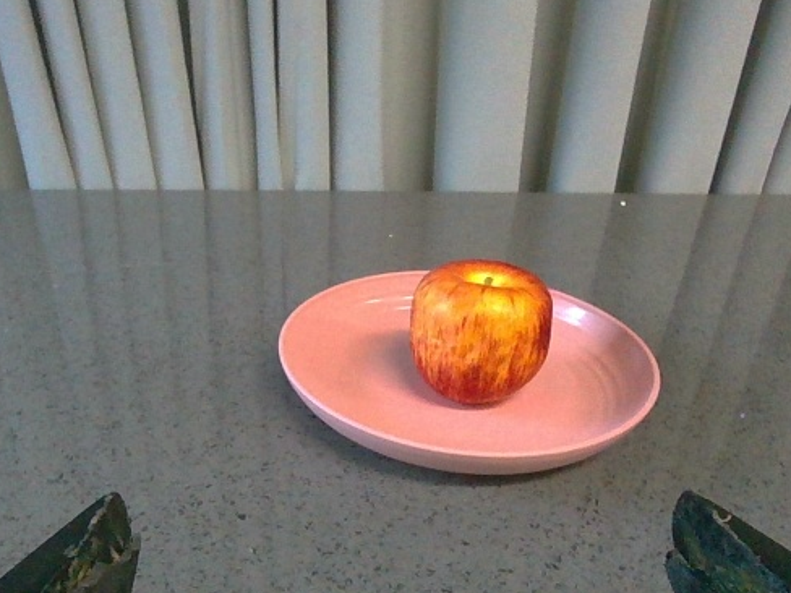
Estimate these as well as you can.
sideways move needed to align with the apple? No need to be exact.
6 cm right.

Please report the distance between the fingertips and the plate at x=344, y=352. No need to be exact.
27 cm.

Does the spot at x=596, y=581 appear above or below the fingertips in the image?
Below.

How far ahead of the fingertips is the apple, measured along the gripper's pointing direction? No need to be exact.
19 cm.

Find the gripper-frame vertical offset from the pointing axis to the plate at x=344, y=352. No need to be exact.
11 cm down.

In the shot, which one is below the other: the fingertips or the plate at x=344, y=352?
The fingertips.

